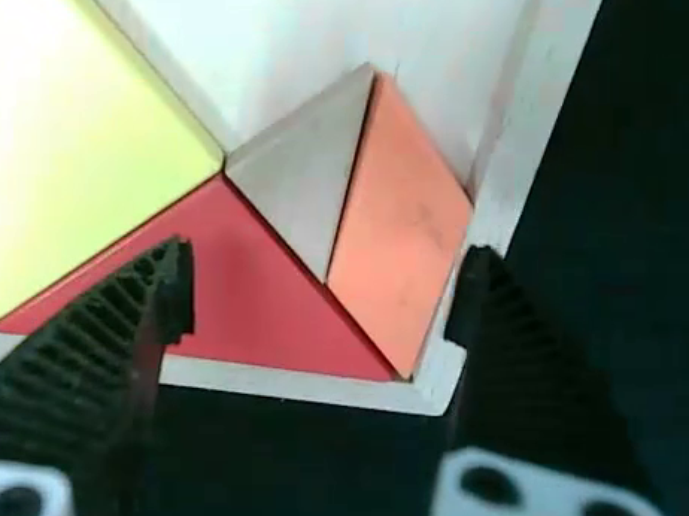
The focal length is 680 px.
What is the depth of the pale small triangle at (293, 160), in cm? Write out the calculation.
True size ≈ 2.4 cm
Opposite edges: (238, 147), (350, 174)
Size in pixels = √((350 - 238)² + (174 - 147)²) = 115 px
Distance = focal length · true size / size in pixels = 680 · 2.4 / 115 = 14.2 cm
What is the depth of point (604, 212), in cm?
14.6
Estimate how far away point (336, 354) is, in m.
0.159
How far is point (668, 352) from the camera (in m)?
0.164
